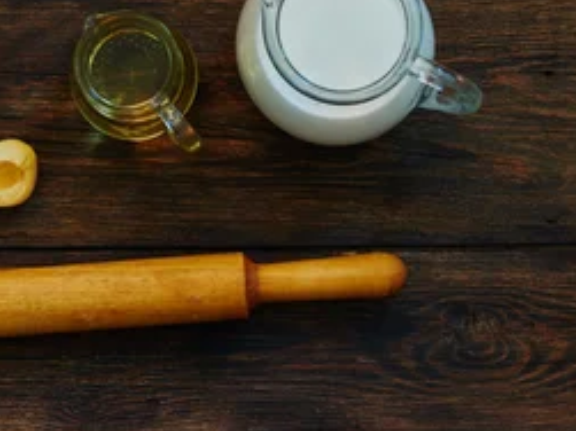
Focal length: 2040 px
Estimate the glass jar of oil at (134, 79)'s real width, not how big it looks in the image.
Roughly 0.101 m
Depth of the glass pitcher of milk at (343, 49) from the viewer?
Roughly 1.132 m
